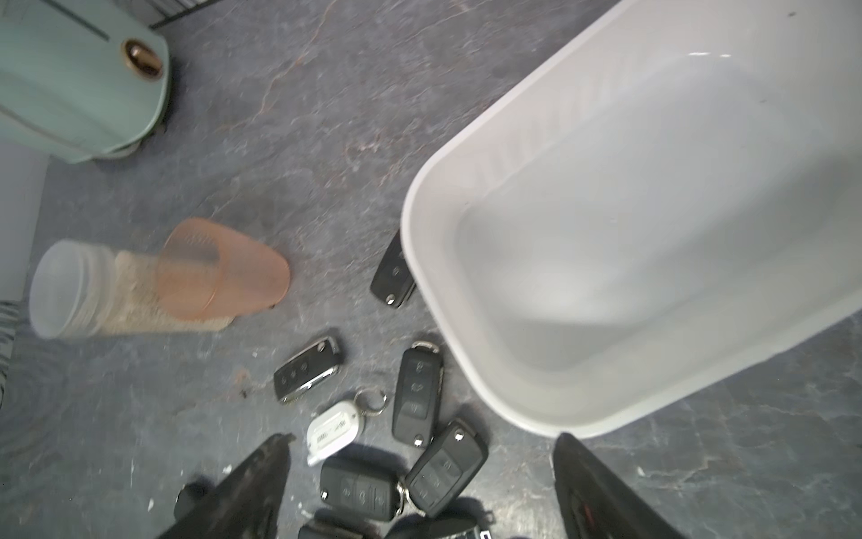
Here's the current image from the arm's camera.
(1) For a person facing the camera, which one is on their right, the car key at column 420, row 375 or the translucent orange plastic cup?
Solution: the translucent orange plastic cup
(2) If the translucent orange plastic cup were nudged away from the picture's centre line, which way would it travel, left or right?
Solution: left
